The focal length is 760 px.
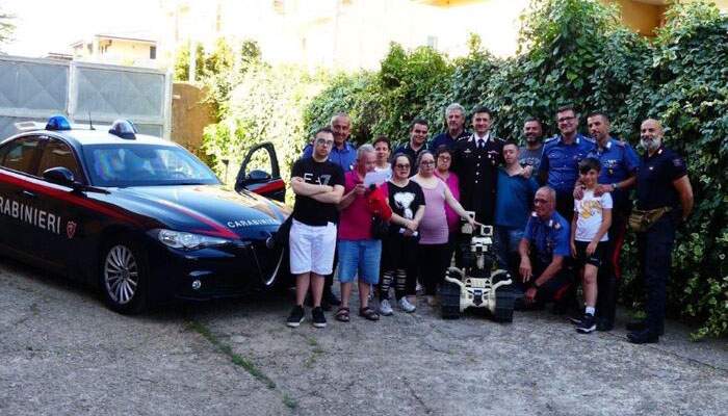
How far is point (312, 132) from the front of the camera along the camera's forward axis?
13.6 metres

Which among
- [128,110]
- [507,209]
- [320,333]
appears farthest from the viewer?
[128,110]

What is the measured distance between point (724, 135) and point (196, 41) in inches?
775

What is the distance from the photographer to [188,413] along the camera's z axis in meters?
4.36

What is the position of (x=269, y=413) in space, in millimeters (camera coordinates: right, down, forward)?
(-547, 1194, 4426)

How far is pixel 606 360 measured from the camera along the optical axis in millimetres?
5738

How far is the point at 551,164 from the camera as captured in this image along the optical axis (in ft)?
23.0

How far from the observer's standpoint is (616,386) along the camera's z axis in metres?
5.17

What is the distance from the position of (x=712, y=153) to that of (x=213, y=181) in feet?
15.2

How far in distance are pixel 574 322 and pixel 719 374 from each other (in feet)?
4.72

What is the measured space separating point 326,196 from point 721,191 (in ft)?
10.7

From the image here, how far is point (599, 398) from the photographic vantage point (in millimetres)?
4914

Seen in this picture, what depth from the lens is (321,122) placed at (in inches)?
528

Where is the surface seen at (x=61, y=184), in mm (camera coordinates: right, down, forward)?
(-2772, -215, 6984)

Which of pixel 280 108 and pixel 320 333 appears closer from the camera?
pixel 320 333

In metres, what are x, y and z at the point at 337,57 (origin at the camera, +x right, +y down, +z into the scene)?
(-0.99, -5.62, 28.47)

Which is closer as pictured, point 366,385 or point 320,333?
point 366,385

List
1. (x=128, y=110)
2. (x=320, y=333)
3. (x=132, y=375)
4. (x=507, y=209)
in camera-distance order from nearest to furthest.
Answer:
(x=132, y=375)
(x=320, y=333)
(x=507, y=209)
(x=128, y=110)

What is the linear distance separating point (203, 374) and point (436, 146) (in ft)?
12.1

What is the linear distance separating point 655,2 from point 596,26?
34.4 ft

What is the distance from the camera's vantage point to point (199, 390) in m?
4.71

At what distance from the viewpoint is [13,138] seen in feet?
26.2

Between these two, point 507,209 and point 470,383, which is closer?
point 470,383
